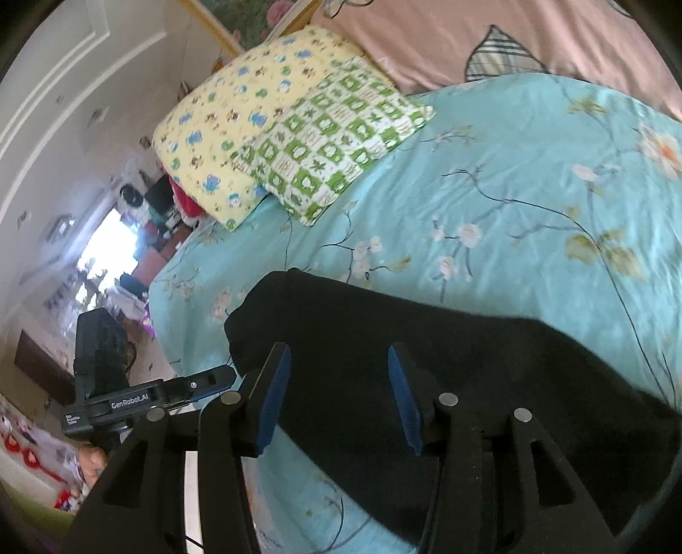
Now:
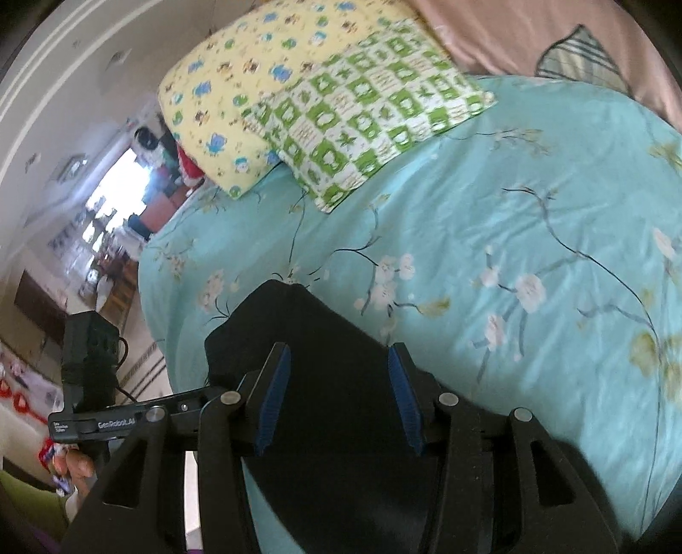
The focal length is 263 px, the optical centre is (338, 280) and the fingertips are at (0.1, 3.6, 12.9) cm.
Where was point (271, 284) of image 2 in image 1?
[273, 274]
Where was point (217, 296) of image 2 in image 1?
[226, 307]
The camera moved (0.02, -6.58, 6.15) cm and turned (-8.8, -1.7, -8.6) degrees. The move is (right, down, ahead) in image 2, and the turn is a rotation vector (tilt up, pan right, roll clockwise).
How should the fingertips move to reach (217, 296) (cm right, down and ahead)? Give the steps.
Match in image 1: (226, 307)
Lens distortion: small
Without the rotation = (226, 307) rotated by (8.8, 1.7, 8.6) degrees = (235, 250)
Disparity in y = 250 - 296 = -46 px
Pixels from centre = 250 - 280 = -30 px
Depth = (focal length * move down - pixels from centre * move ahead) / disparity = (263 * (-6.58) - (-30) * 6.15) / (-46) = (-1730.54 - (-184.5)) / (-46) = -1546.04 / (-46) = 33.6 cm
Right of the camera ~ -16.8 cm
Down from the camera ~ 2.3 cm
From the fingertips = (right, down, depth) - fingertips = (-16.8, 2.3, 33.6) - (0.1, 3.6, 12.9) = (-16.9, -1.3, 20.7) cm
Between the fingers? no
